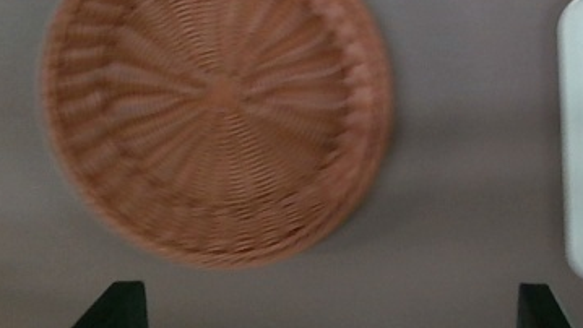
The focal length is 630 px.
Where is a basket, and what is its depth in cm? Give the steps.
Position in the image: (215, 72)
Endpoints: (43, 92), (390, 92)
Apparent size = 390 - 43 = 347 px
Real size: about 28.9 cm
Depth = focal length * real size / apparent size = 630 * 28.9 / 347 = 52.5 cm
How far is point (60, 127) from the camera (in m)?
0.531
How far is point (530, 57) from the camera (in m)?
0.557
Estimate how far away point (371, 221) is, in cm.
58.5
